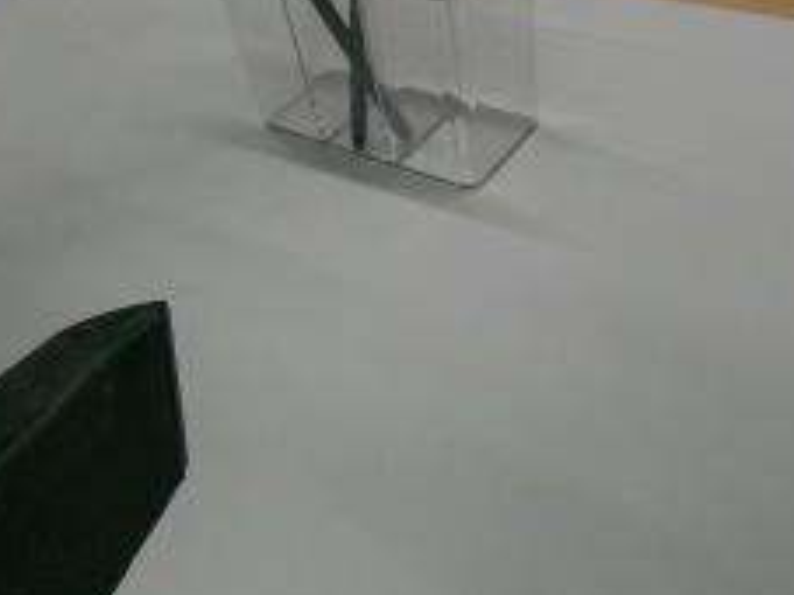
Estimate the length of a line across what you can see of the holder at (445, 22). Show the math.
Actual size ≈ 13.3 cm
Edges: (232, 28), (533, 28)
Apparent size = 533 - 232 = 301 px
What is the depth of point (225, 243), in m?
0.316
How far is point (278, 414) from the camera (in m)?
0.251
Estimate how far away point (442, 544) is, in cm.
21.2
